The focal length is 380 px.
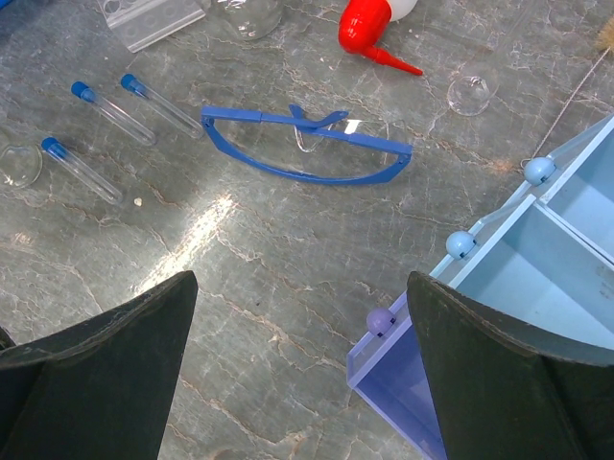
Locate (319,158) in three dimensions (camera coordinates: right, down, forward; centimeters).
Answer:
(1.2, -5.8, 30.2)

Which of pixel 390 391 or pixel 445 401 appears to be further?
pixel 390 391

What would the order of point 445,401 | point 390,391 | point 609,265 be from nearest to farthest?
point 445,401 < point 609,265 < point 390,391

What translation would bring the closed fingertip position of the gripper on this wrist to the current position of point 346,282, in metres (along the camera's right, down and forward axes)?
(0.034, 0.019, 0.138)

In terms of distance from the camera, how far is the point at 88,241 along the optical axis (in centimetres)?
30.7

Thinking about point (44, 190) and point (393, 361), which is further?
point (44, 190)

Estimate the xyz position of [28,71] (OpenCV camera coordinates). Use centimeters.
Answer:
(-24.9, -14.3, 33.4)

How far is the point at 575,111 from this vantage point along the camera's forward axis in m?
0.29

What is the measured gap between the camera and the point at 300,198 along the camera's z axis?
0.979 ft

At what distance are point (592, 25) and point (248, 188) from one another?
0.31 metres

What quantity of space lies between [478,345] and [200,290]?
0.24m

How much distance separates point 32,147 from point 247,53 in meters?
0.20

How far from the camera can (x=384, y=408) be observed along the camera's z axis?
0.21m

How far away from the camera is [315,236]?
29.4 cm

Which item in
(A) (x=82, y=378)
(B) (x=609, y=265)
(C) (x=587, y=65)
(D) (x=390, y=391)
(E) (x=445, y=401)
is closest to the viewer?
(A) (x=82, y=378)

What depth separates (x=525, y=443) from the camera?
2.89 inches

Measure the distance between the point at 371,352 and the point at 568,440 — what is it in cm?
16.2

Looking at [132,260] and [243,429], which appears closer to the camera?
[243,429]

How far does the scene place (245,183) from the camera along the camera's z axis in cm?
30.4

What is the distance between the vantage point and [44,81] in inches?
13.03

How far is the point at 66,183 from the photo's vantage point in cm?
31.6

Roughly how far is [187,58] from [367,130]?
16.9 cm

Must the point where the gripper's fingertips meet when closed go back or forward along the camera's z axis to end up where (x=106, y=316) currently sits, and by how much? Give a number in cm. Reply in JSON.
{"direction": "back", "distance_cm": 4.9}

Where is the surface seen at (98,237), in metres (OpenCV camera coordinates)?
(-0.170, 0.005, 0.307)

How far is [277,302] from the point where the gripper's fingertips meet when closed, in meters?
0.14

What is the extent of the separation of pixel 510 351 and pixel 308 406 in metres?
0.23

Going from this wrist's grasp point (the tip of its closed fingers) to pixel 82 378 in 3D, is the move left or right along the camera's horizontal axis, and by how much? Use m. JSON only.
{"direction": "left", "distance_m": 0.043}
